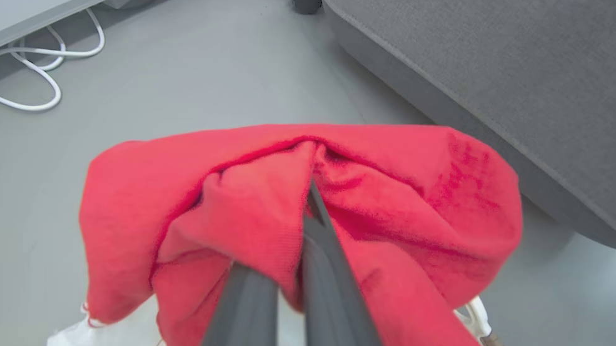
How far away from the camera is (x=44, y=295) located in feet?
1.067

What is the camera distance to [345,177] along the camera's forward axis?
0.094m

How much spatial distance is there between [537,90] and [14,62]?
2.358 ft

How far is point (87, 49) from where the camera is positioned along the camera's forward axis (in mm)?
478

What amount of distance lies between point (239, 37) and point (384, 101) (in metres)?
0.283

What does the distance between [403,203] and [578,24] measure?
0.909 feet

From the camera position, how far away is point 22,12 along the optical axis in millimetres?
381

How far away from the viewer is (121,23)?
0.513m

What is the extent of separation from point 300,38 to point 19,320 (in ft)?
1.850

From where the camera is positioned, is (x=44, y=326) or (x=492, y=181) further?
(x=44, y=326)

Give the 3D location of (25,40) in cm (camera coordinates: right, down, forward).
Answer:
(-46.4, -21.8, 45.7)

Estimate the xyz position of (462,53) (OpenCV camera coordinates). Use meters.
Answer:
(0.167, -0.130, 0.325)

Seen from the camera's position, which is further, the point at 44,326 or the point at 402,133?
the point at 44,326

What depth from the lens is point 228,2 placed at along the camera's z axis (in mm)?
573

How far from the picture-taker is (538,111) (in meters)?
0.304

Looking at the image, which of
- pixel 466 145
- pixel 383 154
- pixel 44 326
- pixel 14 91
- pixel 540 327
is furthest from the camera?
pixel 14 91

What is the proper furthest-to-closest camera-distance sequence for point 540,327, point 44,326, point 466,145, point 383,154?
point 540,327 > point 44,326 > point 466,145 > point 383,154

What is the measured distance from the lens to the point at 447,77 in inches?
14.05

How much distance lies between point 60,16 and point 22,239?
329 millimetres

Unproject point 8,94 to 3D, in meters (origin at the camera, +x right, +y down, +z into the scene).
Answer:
(-0.452, -0.118, 0.423)

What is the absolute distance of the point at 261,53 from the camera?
524 millimetres

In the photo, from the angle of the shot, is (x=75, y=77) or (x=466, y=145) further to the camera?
(x=75, y=77)

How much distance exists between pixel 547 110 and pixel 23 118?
2.159ft
